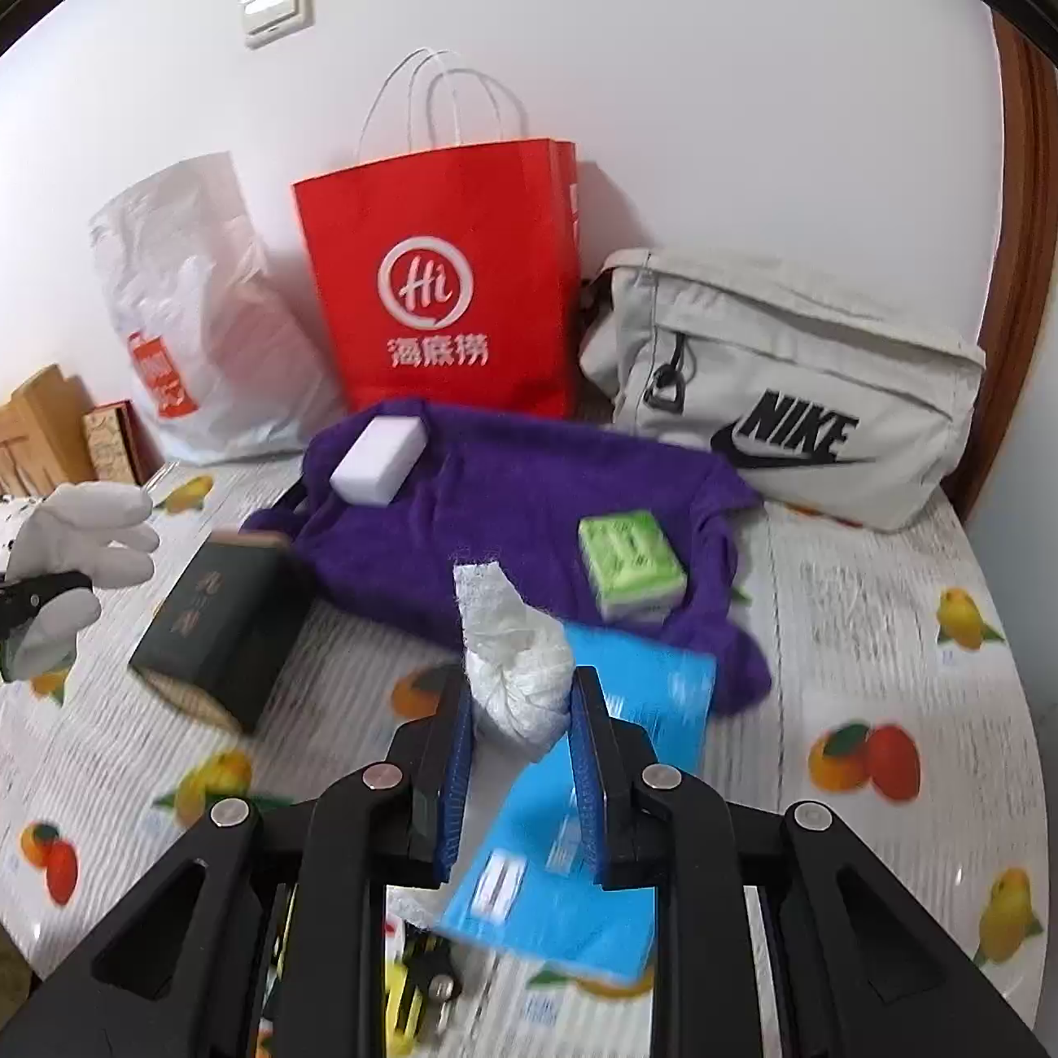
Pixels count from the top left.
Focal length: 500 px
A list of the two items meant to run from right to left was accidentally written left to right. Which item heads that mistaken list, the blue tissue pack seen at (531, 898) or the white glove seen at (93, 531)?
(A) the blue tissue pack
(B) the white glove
B
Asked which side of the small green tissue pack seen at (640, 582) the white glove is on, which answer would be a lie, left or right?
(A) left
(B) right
B
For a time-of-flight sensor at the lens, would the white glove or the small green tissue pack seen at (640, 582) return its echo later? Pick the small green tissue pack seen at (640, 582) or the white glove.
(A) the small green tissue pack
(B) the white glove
A
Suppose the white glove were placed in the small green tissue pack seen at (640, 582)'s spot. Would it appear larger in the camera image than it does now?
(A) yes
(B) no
B
